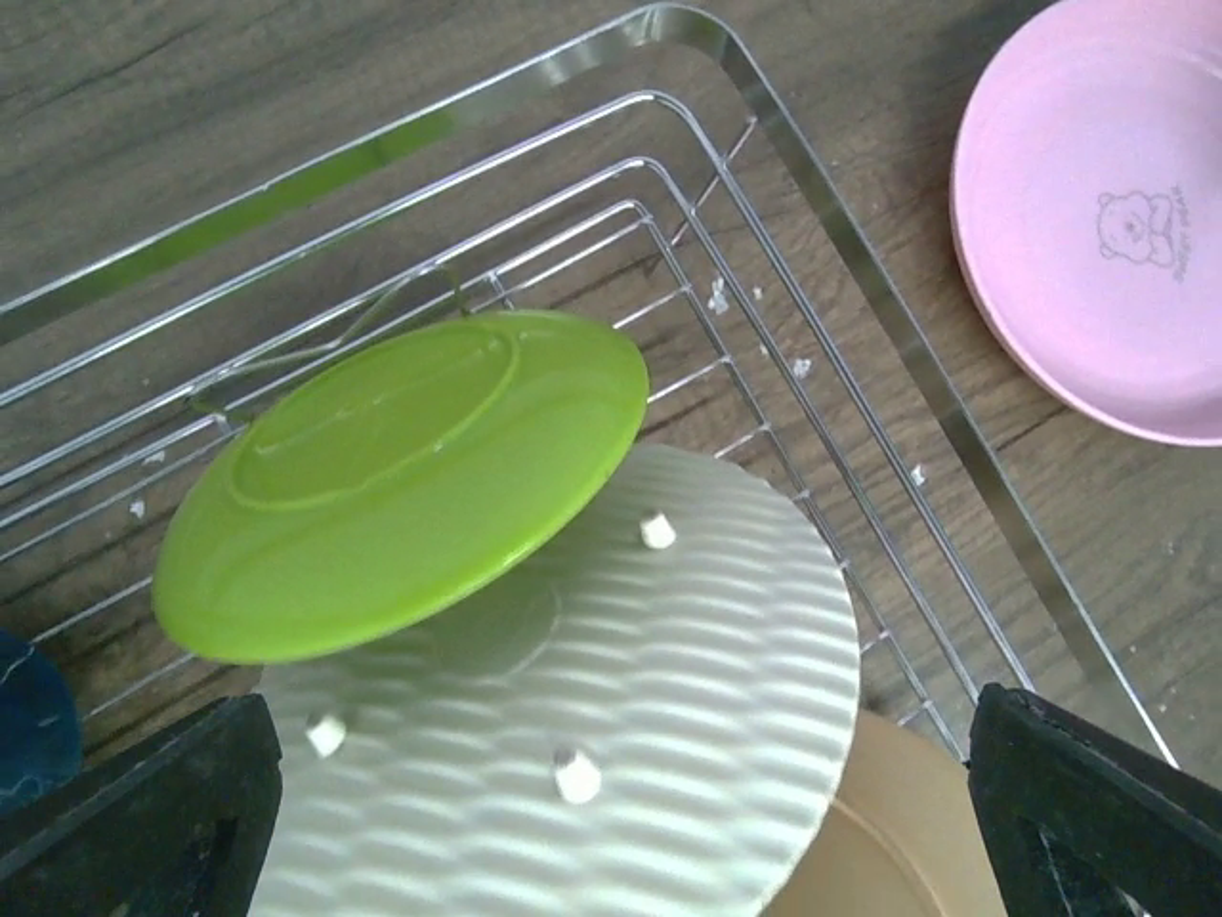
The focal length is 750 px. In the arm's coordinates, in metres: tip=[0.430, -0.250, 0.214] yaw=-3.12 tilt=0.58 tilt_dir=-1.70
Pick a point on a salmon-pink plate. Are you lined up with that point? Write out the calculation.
Salmon-pink plate: at (1089, 157)
Where the gripper would land: (590, 660)
Error right in the picture: about 0.228 m
Error up in the picture: about 0.201 m
Picture right, in the arm's axes = (cos(yaw), sin(yaw)) = (cos(-3.12), sin(-3.12)) = (-1.000, -0.022)
Picture up, in the arm's axes = (-sin(yaw), cos(yaw)) = (0.022, -1.000)
Move = error right * picture right + error up * picture up = 0.228 * (-1.000, -0.022) + 0.201 * (0.022, -1.000) = (-0.224, -0.206) m
New position = tip + move = (0.430, -0.250) + (-0.224, -0.206) = (0.206, -0.456) m
Length of the move = sqrt((-0.224)^2 + (-0.206)^2) = 0.304 m
Lined up (within 0.02 m)? 0.304 >= 0.02, so no
